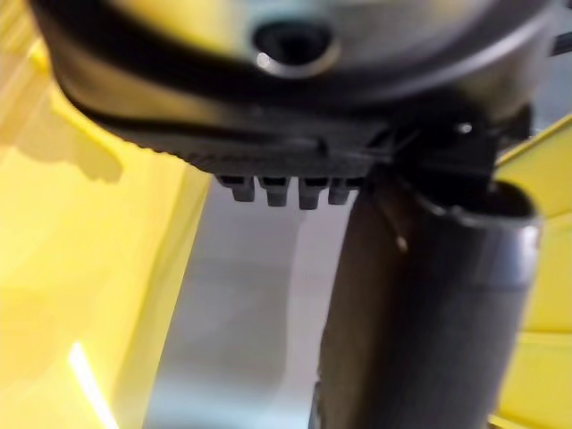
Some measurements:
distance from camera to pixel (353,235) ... 0.066 metres
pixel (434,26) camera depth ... 0.042 metres
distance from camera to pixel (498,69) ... 0.045 metres
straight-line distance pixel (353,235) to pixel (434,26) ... 0.042 metres
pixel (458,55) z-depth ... 0.043 metres
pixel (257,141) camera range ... 0.055 metres
